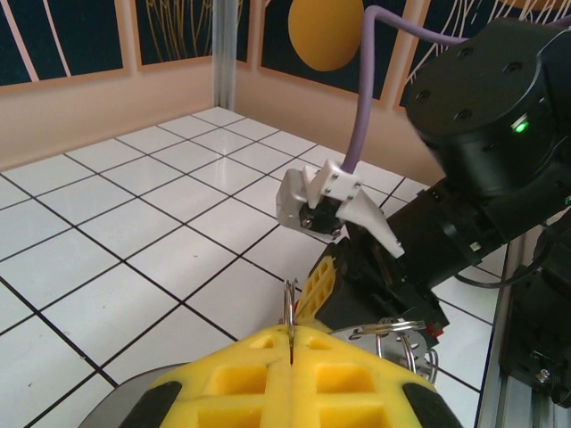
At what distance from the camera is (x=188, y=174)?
1.990 feet

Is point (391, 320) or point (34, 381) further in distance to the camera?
point (34, 381)

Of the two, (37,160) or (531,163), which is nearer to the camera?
(531,163)

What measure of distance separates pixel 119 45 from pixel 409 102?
0.667 m

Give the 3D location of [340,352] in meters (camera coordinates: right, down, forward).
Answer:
(0.012, 0.029, 0.075)

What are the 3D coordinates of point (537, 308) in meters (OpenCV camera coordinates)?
(0.283, 0.103, 0.389)

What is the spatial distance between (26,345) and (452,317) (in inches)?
17.54

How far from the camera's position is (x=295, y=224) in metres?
0.210

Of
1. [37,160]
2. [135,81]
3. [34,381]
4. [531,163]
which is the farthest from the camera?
[135,81]

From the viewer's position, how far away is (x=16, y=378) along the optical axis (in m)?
0.298

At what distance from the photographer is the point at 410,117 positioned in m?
0.178

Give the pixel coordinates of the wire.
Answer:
(292, 300)

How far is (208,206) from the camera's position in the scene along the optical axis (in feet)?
1.761

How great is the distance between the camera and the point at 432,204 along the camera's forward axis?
0.227m

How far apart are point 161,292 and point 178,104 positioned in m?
0.583

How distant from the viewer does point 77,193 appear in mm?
521

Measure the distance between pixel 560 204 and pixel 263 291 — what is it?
29.6cm

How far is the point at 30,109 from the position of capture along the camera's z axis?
22.82 inches
